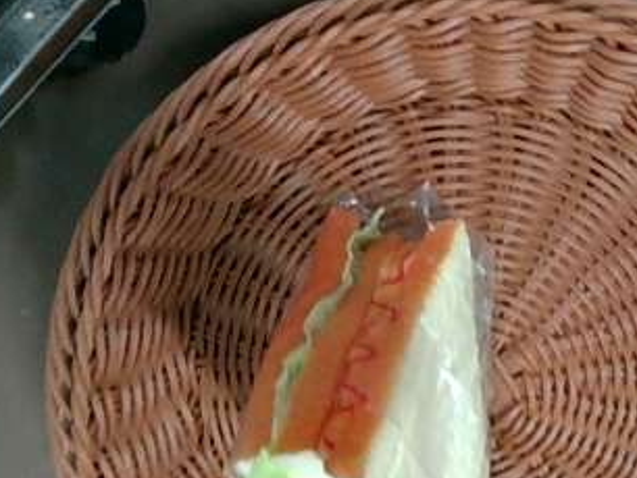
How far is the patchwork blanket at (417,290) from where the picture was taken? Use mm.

No patchwork blanket visible.

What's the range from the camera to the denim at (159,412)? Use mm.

Not in the image.

Can you see a sandwich?

Yes.

